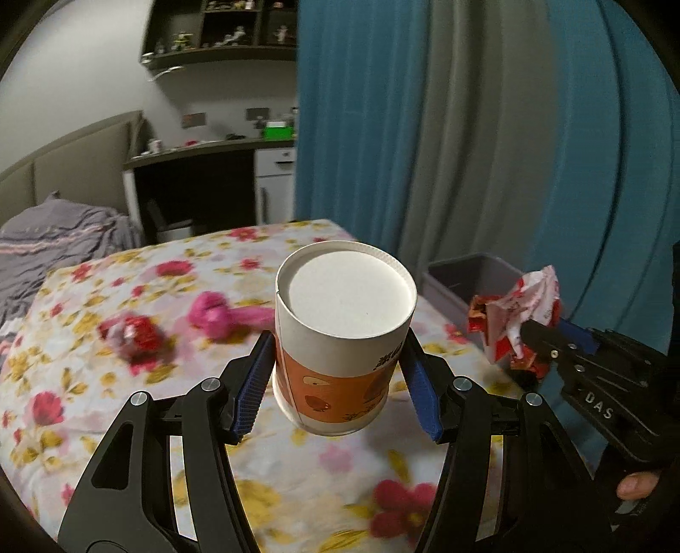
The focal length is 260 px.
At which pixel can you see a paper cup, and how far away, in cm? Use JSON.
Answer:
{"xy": [344, 336], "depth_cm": 7.8}

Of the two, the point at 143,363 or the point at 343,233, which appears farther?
the point at 343,233

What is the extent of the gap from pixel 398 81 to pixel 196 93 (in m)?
1.51

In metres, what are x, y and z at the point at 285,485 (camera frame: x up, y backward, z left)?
(-0.179, -0.157, 0.043)

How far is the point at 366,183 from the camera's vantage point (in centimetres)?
74.9

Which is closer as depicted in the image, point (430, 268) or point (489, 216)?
point (430, 268)

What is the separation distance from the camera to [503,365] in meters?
0.27

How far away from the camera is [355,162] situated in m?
0.79

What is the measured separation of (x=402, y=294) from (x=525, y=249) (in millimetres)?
493

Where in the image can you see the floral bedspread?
(78, 411)

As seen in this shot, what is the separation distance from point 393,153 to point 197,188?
1.24m

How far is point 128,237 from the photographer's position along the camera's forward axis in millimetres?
964

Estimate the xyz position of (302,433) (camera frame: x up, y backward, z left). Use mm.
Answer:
(-151, -204, 32)

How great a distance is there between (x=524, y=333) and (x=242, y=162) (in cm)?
140.0

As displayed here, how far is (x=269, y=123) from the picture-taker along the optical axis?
1412 mm

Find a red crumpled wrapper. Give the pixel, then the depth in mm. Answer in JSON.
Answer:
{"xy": [136, 336], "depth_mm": 225}

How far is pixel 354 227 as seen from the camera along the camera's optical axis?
0.88 meters

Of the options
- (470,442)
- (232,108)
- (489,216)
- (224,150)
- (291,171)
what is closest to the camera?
(470,442)

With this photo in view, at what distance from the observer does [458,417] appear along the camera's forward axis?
0.06 m

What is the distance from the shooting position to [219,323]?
0.28 metres
